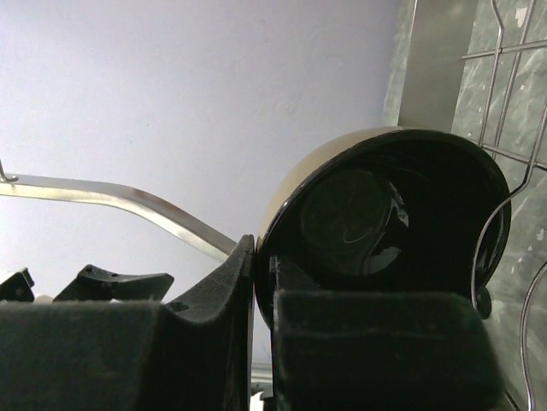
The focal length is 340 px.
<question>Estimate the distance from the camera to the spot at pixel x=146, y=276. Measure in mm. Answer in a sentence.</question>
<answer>The distance between the lens and the spot at pixel x=146, y=276 is 395 millimetres.</answer>
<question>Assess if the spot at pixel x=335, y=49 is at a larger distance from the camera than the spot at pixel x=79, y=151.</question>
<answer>No</answer>
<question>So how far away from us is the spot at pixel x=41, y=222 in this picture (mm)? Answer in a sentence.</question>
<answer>Looking through the camera, the spot at pixel x=41, y=222 is about 725 millimetres away.</answer>
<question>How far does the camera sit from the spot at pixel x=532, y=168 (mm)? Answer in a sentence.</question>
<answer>The estimated depth of the spot at pixel x=532, y=168 from the camera is 179 millimetres.</answer>
